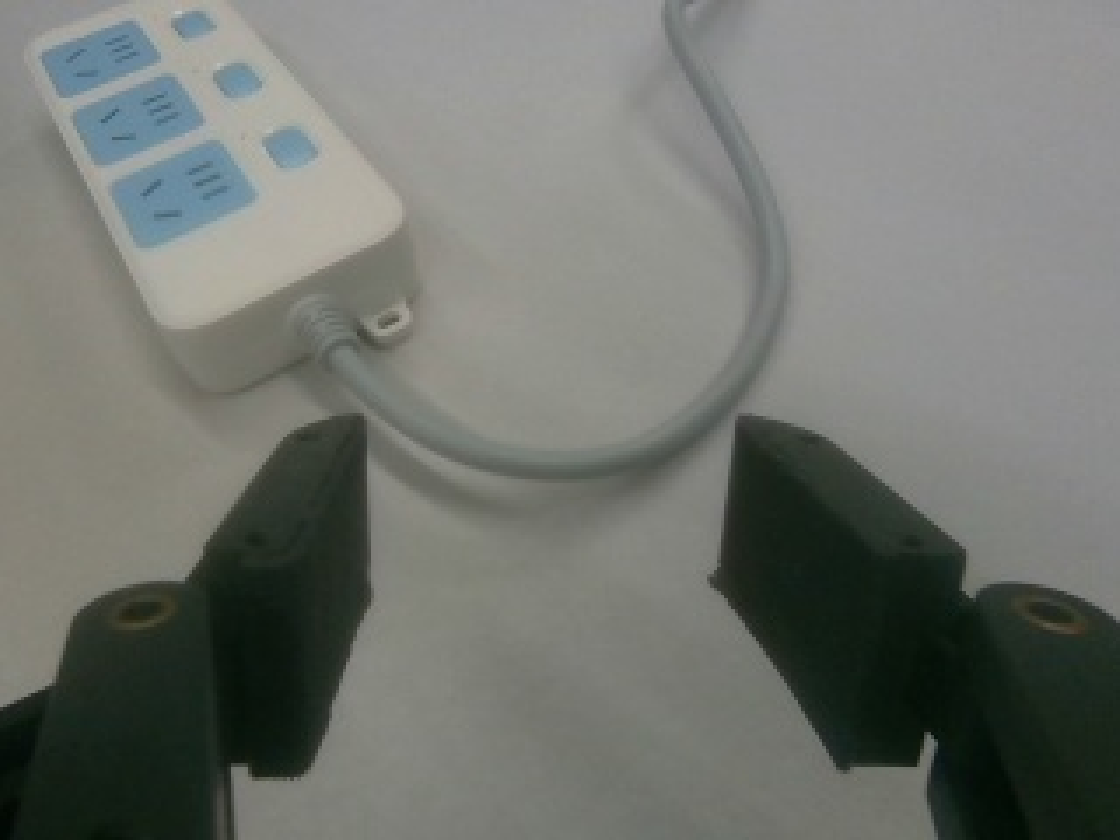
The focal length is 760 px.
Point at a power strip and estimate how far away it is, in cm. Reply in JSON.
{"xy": [253, 215], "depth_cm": 20.4}
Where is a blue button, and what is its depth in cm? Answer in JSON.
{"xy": [288, 145], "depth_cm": 22.0}
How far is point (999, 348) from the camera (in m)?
0.201
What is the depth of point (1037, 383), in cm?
19.5
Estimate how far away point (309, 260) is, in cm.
19.4
